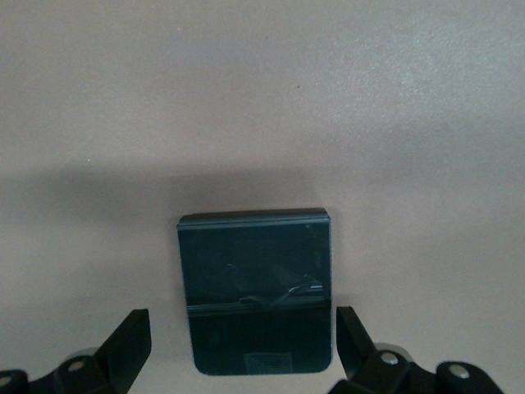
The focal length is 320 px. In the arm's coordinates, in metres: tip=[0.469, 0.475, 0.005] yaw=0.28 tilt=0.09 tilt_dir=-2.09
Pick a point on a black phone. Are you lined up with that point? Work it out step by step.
Black phone: pixel (254, 279)
Where the gripper would land: (243, 313)
Offset right in the image ≈ 0.007 m
Offset up in the image ≈ 0.026 m
Image right, in the arm's axes = (cos(yaw), sin(yaw)) = (cos(0.28), sin(0.28)) = (0.961, 0.276)
Image up, in the arm's axes = (-sin(yaw), cos(yaw)) = (-0.276, 0.961)
Move = offset right × image right + offset up × image up = 0.007 × (0.961, 0.276) + 0.026 × (-0.276, 0.961) = (0.000, 0.027) m
Goal = tip + move = (0.469, 0.475) + (0.000, 0.027) = (0.469, 0.502) m
Length of the move = √(0.000² + 0.027²) = 0.027 m
Lined up (within 0.02 m)? 0.027 ≥ 0.02, so no
